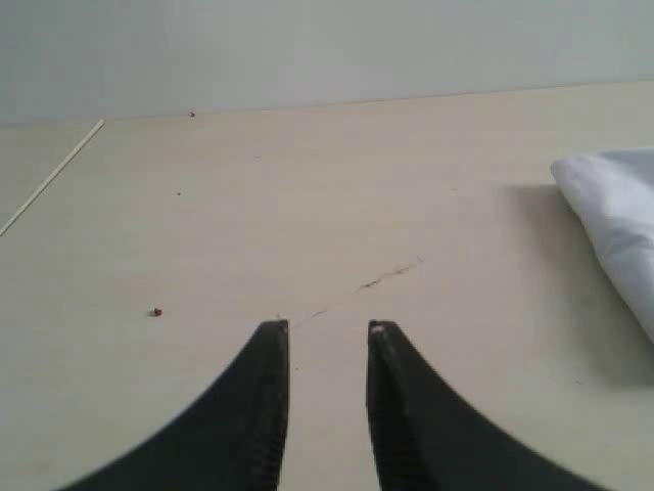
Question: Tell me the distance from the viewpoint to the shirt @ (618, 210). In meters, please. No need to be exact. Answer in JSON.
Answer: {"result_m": 0.38}

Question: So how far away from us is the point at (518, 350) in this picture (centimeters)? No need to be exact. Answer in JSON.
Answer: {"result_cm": 32}

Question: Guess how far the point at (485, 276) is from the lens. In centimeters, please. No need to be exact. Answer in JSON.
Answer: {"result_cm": 38}

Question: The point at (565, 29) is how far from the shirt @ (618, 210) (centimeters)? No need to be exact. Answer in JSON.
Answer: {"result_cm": 33}

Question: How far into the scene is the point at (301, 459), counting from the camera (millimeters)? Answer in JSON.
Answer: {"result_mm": 278}

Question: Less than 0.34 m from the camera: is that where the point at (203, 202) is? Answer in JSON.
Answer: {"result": false}

